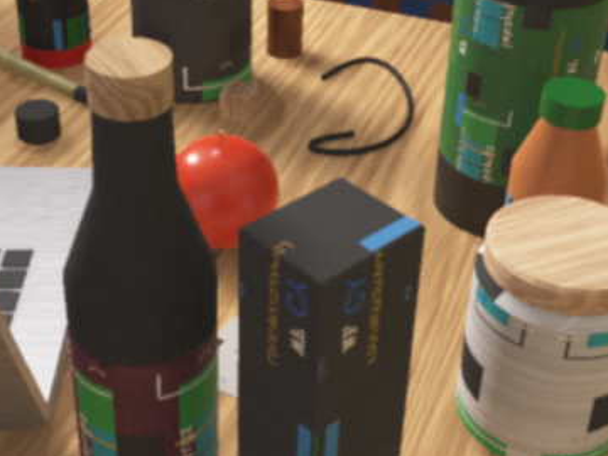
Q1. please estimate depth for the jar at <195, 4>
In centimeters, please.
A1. 78.0 cm

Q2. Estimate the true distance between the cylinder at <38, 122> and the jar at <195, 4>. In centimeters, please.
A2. 13.3 cm

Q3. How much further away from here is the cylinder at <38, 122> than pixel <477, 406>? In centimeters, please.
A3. 21.2 cm

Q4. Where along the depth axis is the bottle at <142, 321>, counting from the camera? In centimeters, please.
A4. 42.8 cm

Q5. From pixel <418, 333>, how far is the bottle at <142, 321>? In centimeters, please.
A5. 24.3 cm

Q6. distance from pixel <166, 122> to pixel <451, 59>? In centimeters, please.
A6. 30.9 cm

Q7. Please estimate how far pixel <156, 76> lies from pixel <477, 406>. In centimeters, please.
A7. 25.3 cm

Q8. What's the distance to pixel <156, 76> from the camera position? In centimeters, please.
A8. 39.0 cm

